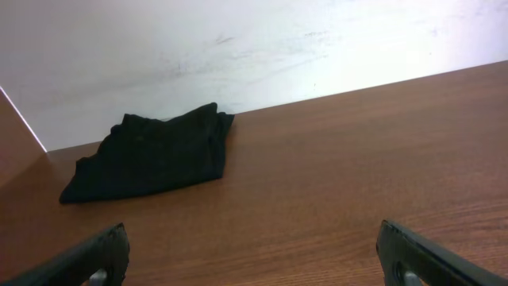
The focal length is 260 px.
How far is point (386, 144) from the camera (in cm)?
41.3
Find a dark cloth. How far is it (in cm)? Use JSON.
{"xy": [157, 156], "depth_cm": 48.9}
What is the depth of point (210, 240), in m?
0.32
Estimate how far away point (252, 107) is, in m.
0.63
